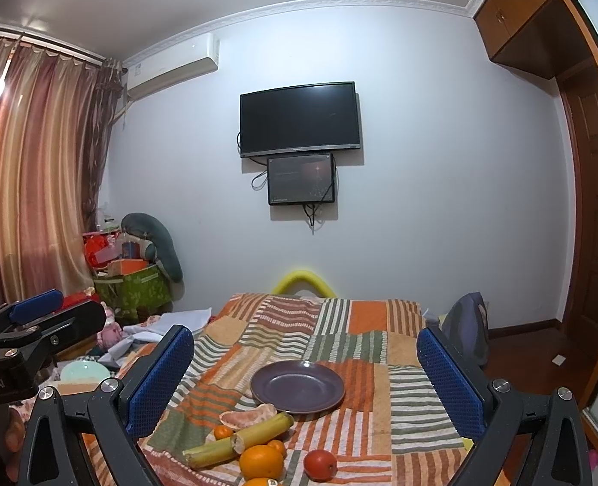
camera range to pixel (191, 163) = 170 centimetres
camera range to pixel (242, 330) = 75 centimetres
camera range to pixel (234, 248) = 171 centimetres
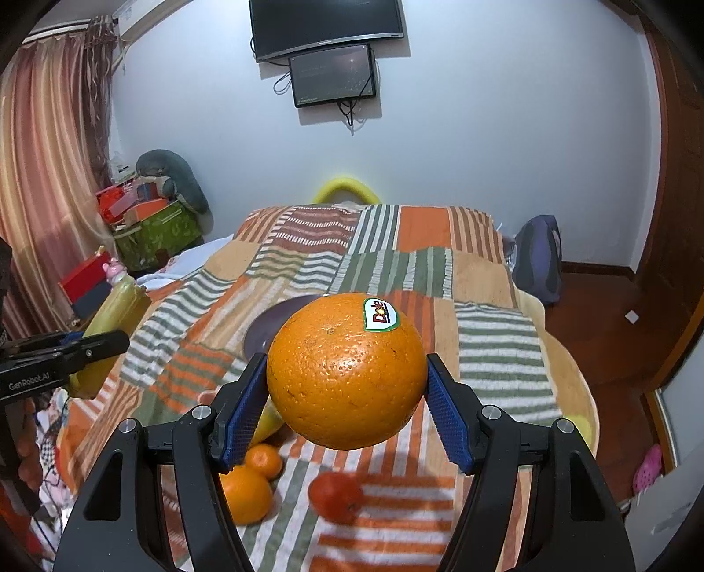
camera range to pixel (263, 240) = 61 centimetres
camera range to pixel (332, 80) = 97 centimetres
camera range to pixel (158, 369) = 33 centimetres
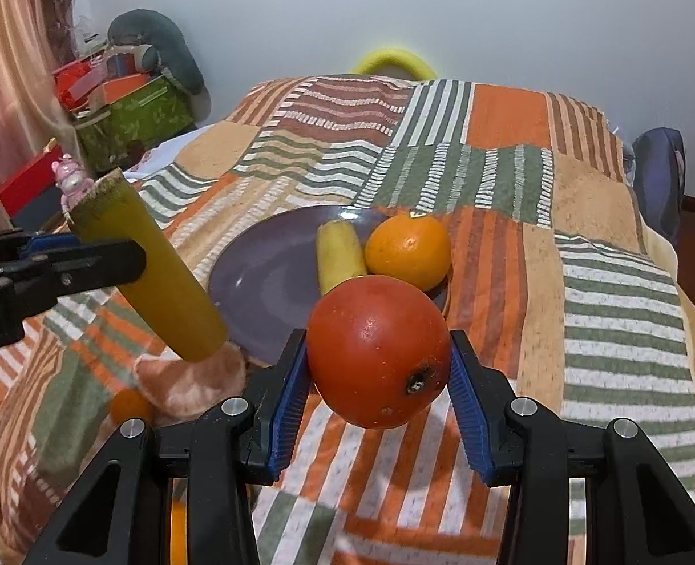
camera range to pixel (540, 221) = 32 centimetres
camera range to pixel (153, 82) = 121 centimetres
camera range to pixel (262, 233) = 33 centimetres
